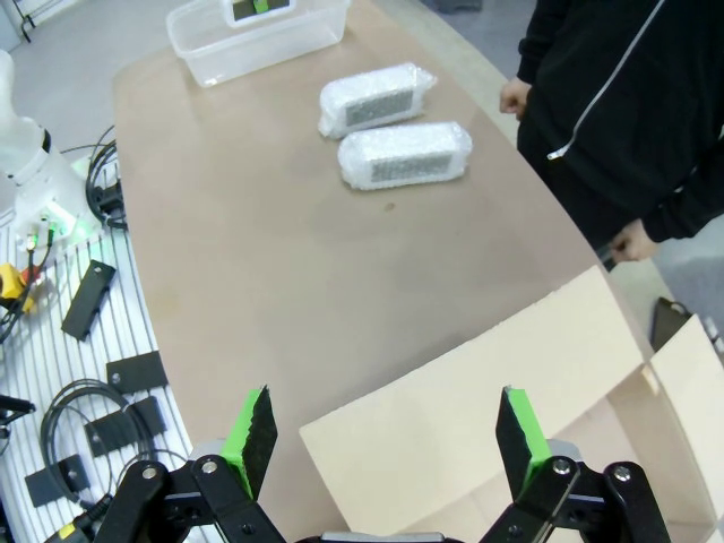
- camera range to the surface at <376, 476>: 31 centimetres
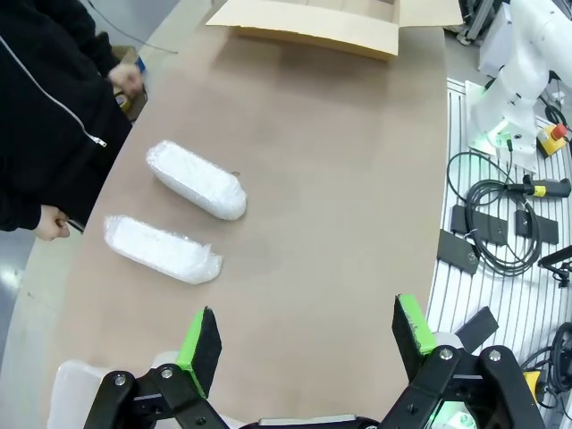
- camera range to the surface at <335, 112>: 57 centimetres
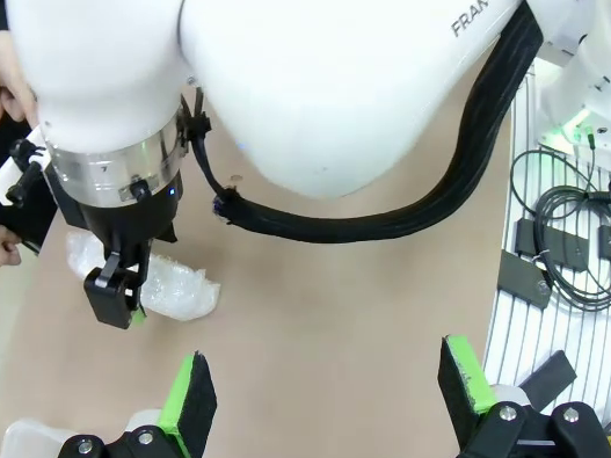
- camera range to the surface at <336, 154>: 16 centimetres
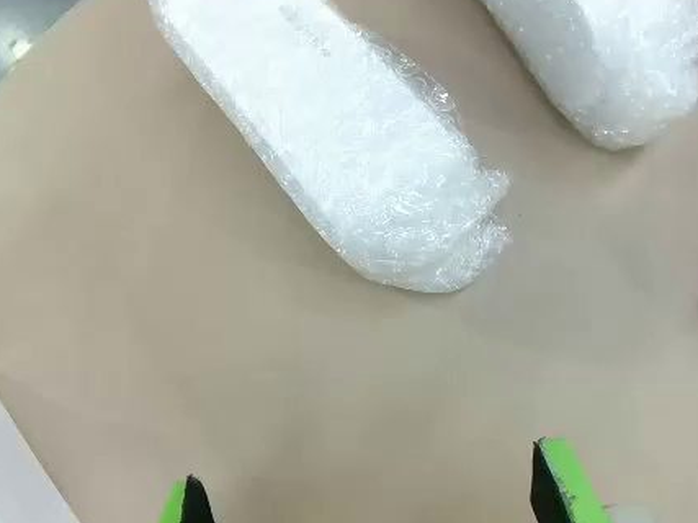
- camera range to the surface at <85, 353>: 27 centimetres
